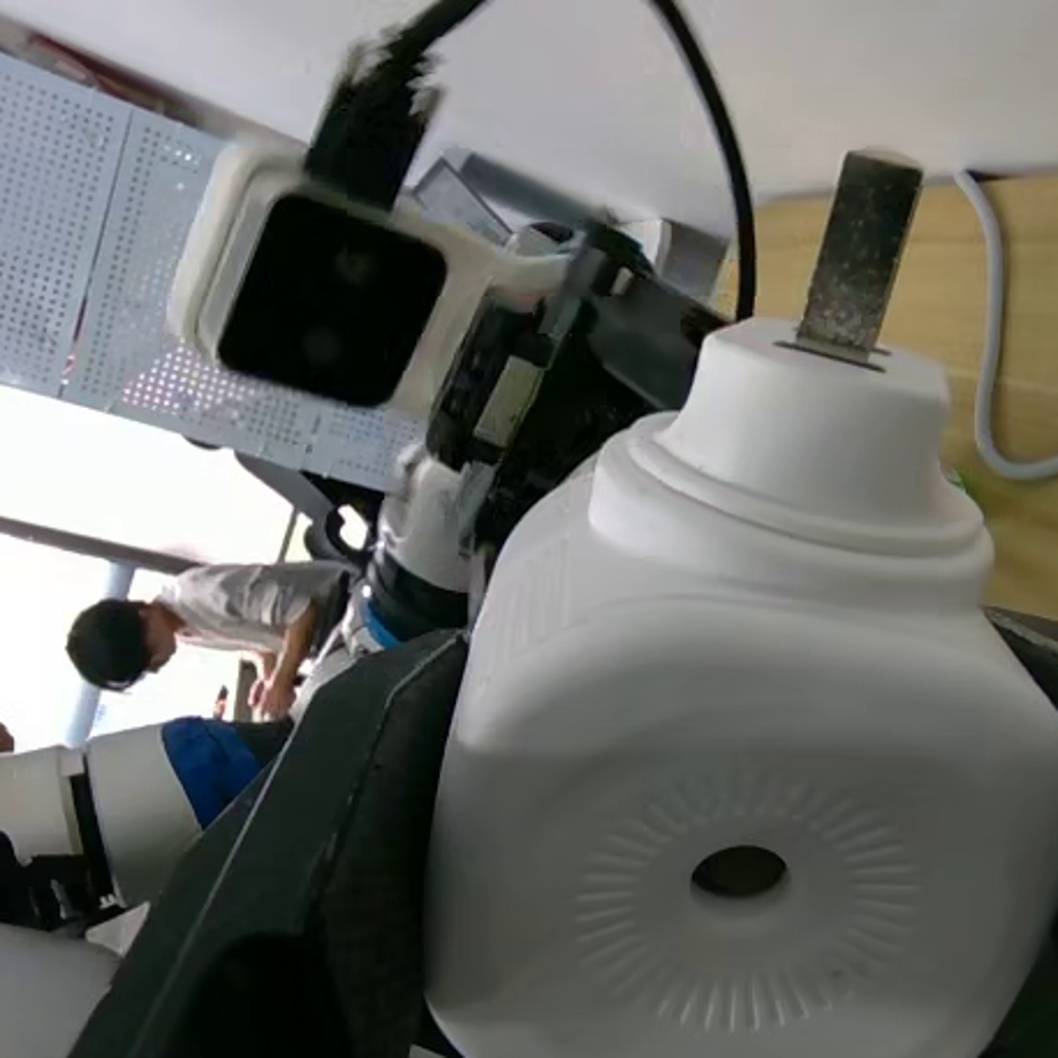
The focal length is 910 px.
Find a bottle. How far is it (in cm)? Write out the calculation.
Location: (760, 820)
Edge pixels: (457, 715), (1056, 715)
Size in the image = 1056 - 457 = 599 px
Actual size ≈ 4.9 cm
Depth = focal length * actual size / size in the image = 910 * 4.9 / 599 = 7.4 cm
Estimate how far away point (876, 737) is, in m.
0.071
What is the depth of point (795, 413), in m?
0.072
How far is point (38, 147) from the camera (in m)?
1.130
